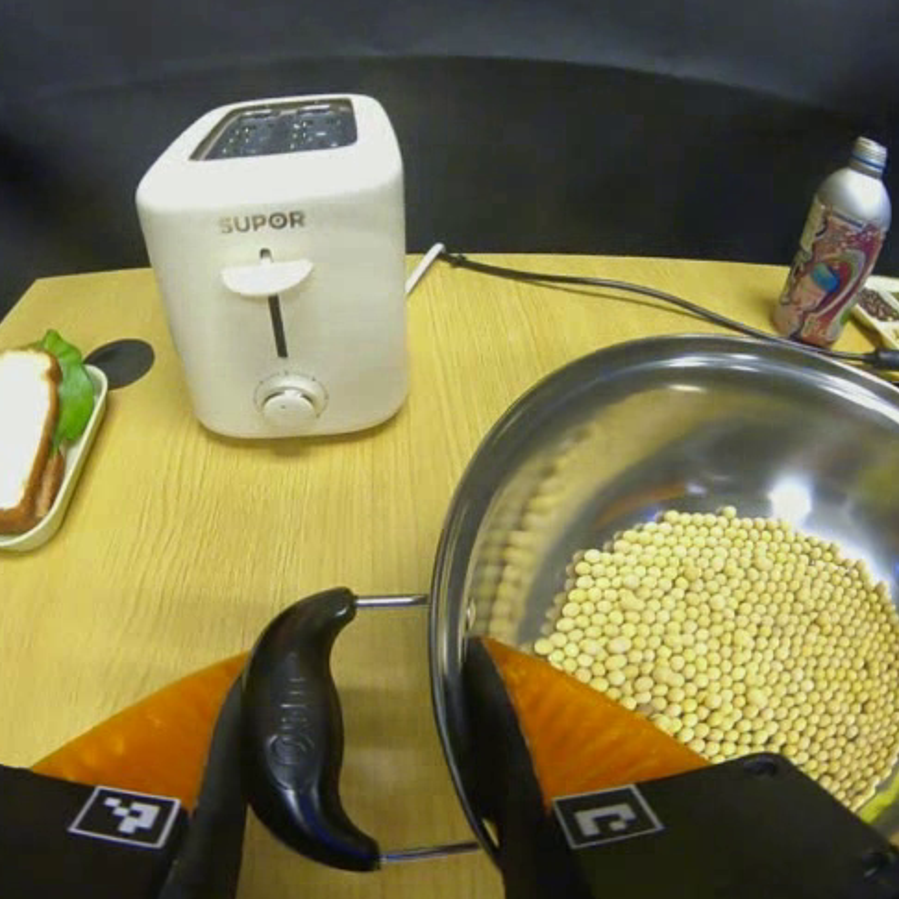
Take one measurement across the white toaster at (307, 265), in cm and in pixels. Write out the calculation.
Actual span ≈ 10.7 cm
Opposite edges: (155, 277), (404, 259)
Apparent span = sqrt((404 - 155)^2 + (277 - 259)^2) = 250 px
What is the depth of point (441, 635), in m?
0.125
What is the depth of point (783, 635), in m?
0.172
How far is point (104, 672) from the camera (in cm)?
20.4
